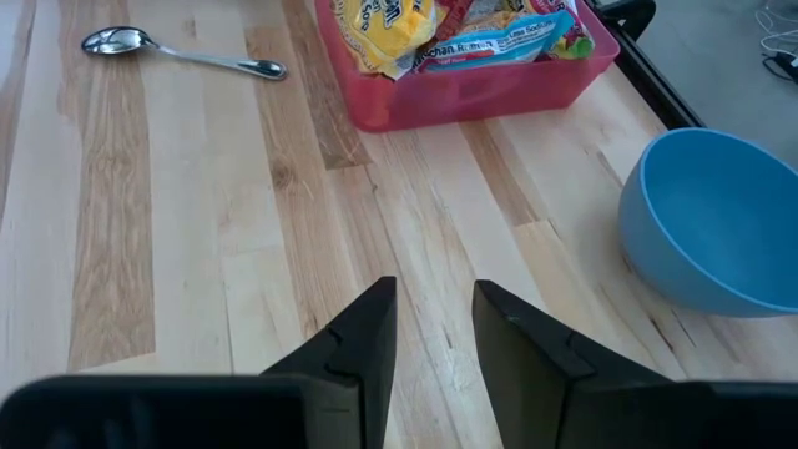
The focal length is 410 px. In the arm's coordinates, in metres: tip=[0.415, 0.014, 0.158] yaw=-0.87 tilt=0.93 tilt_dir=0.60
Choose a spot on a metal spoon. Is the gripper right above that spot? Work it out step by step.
Metal spoon: pixel (117, 39)
Spot straight below the gripper: (379, 400)
Error right in the picture ≈ -0.245 m
Error up in the picture ≈ 0.286 m
Picture right, in the arm's axes = (cos(yaw), sin(yaw)) = (cos(-0.87), sin(-0.87)) = (0.645, -0.764)
Picture up, in the arm's axes = (-sin(yaw), cos(yaw)) = (0.764, 0.645)
Move = error right × picture right + error up × picture up = -0.245 × (0.645, -0.764) + 0.286 × (0.764, 0.645) = (0.060, 0.372) m
Target = tip + move = (0.415, 0.014) + (0.060, 0.372) = (0.475, 0.386) m
Length of the move = √(0.060² + 0.372²) = 0.377 m
Lined up (within 0.02 m)? 0.377 ≥ 0.02, so no
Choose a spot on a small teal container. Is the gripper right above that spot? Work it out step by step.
Small teal container: pixel (707, 212)
Spot straight below the gripper: (379, 400)
Error right in the picture ≈ 0.274 m
Error up in the picture ≈ 0.151 m
Picture right, in the arm's axes = (cos(yaw), sin(yaw)) = (cos(-0.87), sin(-0.87)) = (0.645, -0.764)
Picture up, in the arm's axes = (-sin(yaw), cos(yaw)) = (0.764, 0.645)
Move = error right × picture right + error up × picture up = 0.274 × (0.645, -0.764) + 0.151 × (0.764, 0.645) = (0.292, -0.112) m
Target = tip + move = (0.415, 0.014) + (0.292, -0.112) = (0.707, -0.098) m
Length of the move = √(0.292² + (-0.112)²) = 0.313 m
Lined up (within 0.02 m)? 0.313 ≥ 0.02, so no
